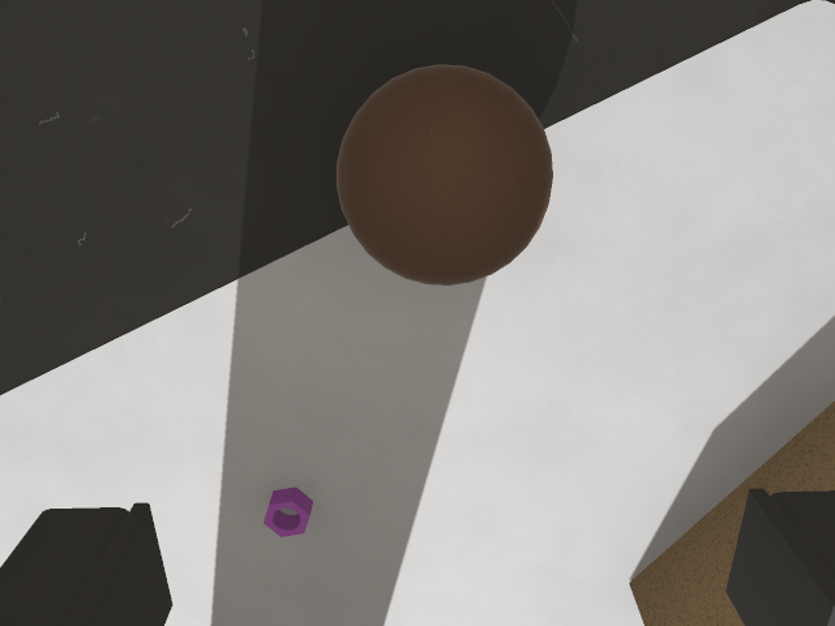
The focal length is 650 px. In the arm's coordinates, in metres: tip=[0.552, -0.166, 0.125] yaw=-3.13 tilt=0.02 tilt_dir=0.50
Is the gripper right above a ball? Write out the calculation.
Ball: at (445, 175)
Going straight down, the gripper lands at: (435, 262)
Gap right in the picture ≈ 0.001 m
Gap up in the picture ≈ 0.041 m
Picture right, in the arm's axes = (cos(yaw), sin(yaw)) = (cos(-3.13), sin(-3.13)) = (-1.000, -0.012)
Picture up, in the arm's axes = (-sin(yaw), cos(yaw)) = (0.012, -1.000)
Move = gap right × picture right + gap up × picture up = 0.001 × (-1.000, -0.012) + 0.041 × (0.012, -1.000) = (-0.001, -0.041) m
New position = tip + move = (0.552, -0.166) + (-0.001, -0.041) = (0.551, -0.207) m
Length of the move = √((-0.001)² + (-0.041)²) = 0.041 m
Lined up (within 0.02 m)? 0.041 ≥ 0.02, so no
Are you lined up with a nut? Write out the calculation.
Nut: at (285, 521)
Going straight down, the gripper lands at: (435, 262)
Gap right in the picture ≈ -0.060 m
Gap up in the picture ≈ -0.105 m
Picture right, in the arm's axes = (cos(yaw), sin(yaw)) = (cos(-3.13), sin(-3.13)) = (-1.000, -0.012)
Picture up, in the arm's axes = (-sin(yaw), cos(yaw)) = (0.012, -1.000)
Move = gap right × picture right + gap up × picture up = -0.060 × (-1.000, -0.012) + (-0.105) × (0.012, -1.000) = (0.059, 0.106) m
New position = tip + move = (0.552, -0.166) + (0.059, 0.106) = (0.611, -0.060) m
Length of the move = √(0.059² + 0.106²) = 0.121 m
Lined up (within 0.02 m)? 0.121 ≥ 0.02, so no
